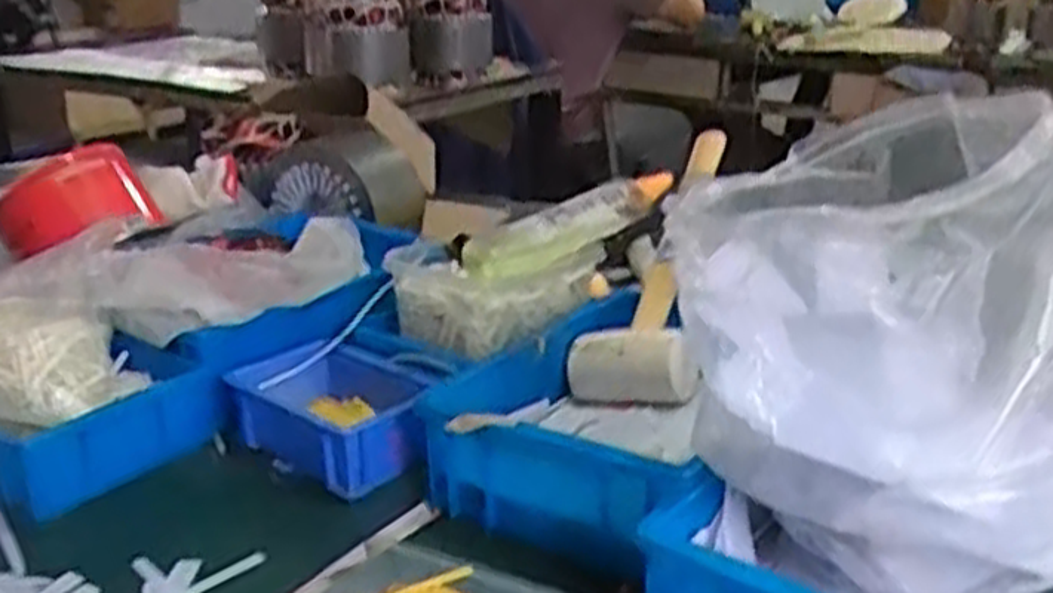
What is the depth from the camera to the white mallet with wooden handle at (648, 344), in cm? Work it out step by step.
Opposite edges: (702, 131), (667, 405)
Real span across the view ~ 22.6 cm
Span in the image = sqrt((702 - 667)**2 + (405 - 131)**2) = 276 px
Focal length ~ 1090 px
Depth = focal length * real span / span in the image = 1090 * 22.6 / 276 = 89.3 cm
